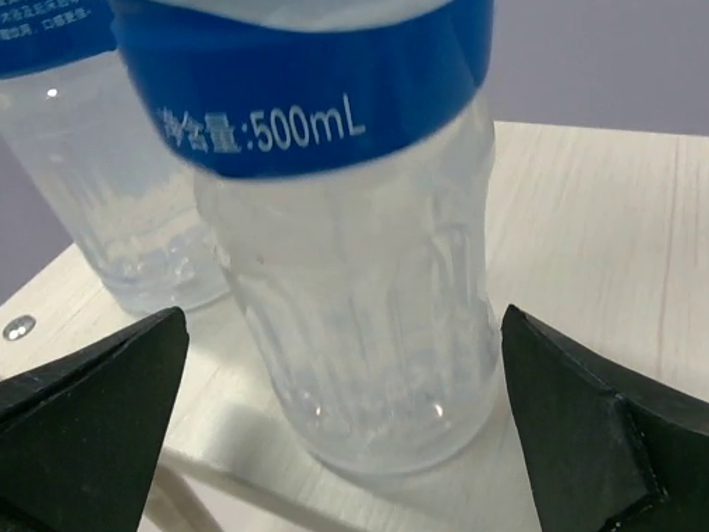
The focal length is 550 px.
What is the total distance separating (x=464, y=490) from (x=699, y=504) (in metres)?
0.08

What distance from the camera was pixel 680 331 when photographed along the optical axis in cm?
15.7

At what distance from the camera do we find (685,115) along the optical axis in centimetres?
32.2

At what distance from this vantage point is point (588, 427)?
91 mm

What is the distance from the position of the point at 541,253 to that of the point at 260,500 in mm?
119

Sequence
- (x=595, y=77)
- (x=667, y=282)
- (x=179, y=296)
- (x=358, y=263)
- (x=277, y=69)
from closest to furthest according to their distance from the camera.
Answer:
(x=277, y=69), (x=358, y=263), (x=667, y=282), (x=179, y=296), (x=595, y=77)

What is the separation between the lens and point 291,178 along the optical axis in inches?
3.14

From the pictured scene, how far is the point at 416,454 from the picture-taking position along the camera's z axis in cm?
13.8

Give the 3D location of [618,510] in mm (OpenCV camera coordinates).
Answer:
(39, 36, 80)

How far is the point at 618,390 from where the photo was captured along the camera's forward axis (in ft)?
0.29

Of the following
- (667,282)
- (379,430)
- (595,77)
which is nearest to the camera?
(379,430)

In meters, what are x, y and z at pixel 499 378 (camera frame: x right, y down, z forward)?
(0.041, 0.032, 0.155)

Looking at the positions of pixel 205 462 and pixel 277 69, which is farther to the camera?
pixel 205 462

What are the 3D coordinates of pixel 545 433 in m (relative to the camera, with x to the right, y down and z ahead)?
(0.039, 0.034, 0.113)

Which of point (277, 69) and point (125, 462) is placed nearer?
point (277, 69)

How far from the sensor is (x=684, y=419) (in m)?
0.07

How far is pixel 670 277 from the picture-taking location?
0.17 m

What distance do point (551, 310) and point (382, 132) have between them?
115 millimetres

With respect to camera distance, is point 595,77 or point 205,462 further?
point 595,77

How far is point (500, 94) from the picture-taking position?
1.223 ft

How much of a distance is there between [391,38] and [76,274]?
0.20m

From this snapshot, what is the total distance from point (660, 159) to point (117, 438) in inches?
8.43

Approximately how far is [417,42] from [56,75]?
112mm
